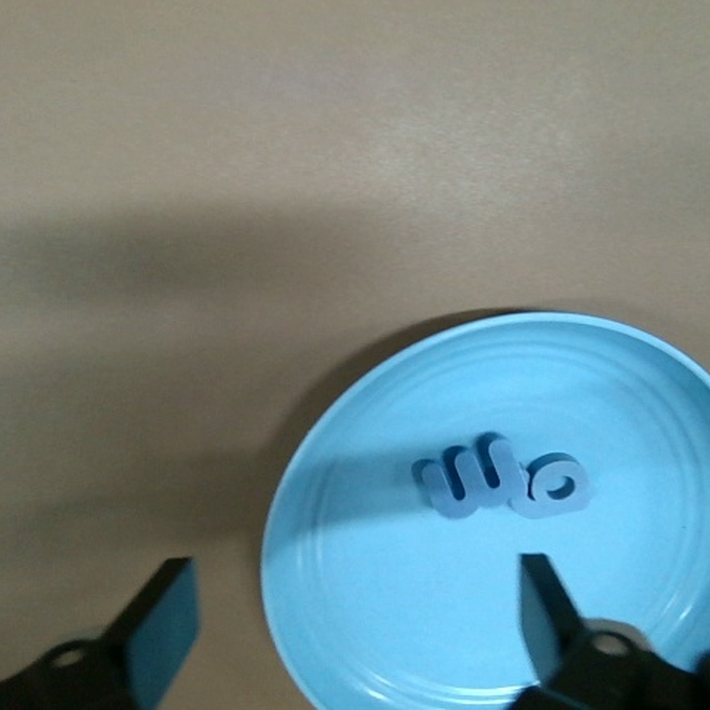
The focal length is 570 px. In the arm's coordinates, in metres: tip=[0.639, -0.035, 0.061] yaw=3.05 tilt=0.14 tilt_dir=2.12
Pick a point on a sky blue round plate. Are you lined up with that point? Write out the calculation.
Sky blue round plate: pixel (391, 595)
Spot straight below the gripper: (353, 478)
Error right in the image: about 0.013 m
Error up in the image: about -0.054 m
Image right, in the arm's axes = (cos(yaw), sin(yaw)) = (cos(3.05), sin(3.05)) = (-0.996, 0.091)
Image up, in the arm's axes = (-sin(yaw), cos(yaw)) = (-0.091, -0.996)
Move = error right * image right + error up * image up = 0.013 * (-0.996, 0.091) + (-0.054) * (-0.091, -0.996) = (-0.008, 0.055) m
New position = tip + move = (0.639, -0.035) + (-0.008, 0.055) = (0.631, 0.020) m
Distance to move = sqrt((-0.008)^2 + 0.055^2) = 0.056 m
Lined up (within 0.02 m)? 0.056 >= 0.02, so no
